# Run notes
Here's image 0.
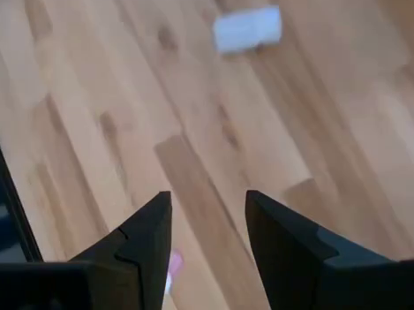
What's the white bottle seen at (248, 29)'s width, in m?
0.036 meters
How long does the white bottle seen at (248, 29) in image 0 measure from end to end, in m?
0.064 meters
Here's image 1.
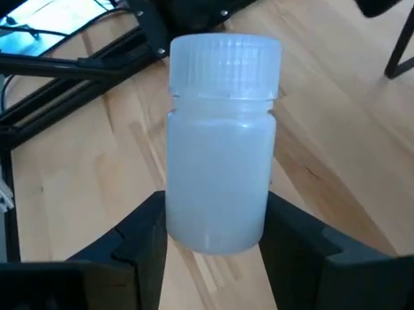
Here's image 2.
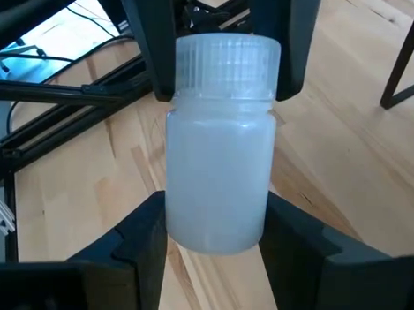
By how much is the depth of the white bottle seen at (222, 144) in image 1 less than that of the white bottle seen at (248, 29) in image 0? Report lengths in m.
0.191 meters
